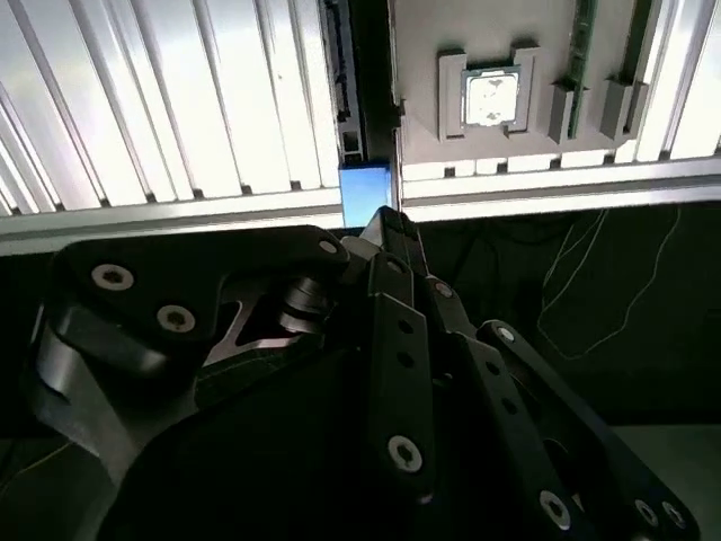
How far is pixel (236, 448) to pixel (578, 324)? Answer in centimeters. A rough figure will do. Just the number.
165
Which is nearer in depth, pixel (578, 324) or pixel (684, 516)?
pixel (684, 516)
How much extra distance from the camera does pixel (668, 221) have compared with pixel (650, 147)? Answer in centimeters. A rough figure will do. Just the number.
97
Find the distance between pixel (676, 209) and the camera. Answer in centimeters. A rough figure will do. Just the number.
128
